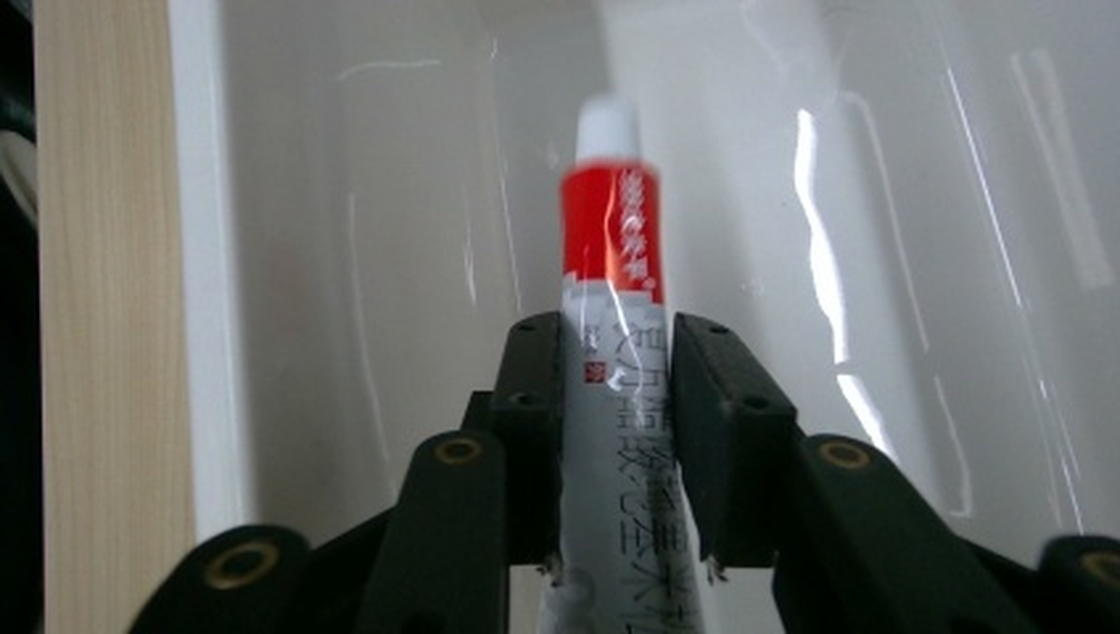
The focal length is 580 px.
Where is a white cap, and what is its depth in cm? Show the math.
Position in the image: (608, 112)
Edges: (579, 128), (635, 128)
Size in the image = 635 - 579 = 56 px
Real size ≈ 1.1 cm
Depth = focal length · real size / size in the image = 580 · 1.1 / 56 = 11.4 cm
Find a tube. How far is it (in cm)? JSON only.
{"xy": [619, 590], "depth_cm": 7.6}
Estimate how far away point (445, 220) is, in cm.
20.5
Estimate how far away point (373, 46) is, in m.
0.220
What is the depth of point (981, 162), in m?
0.183
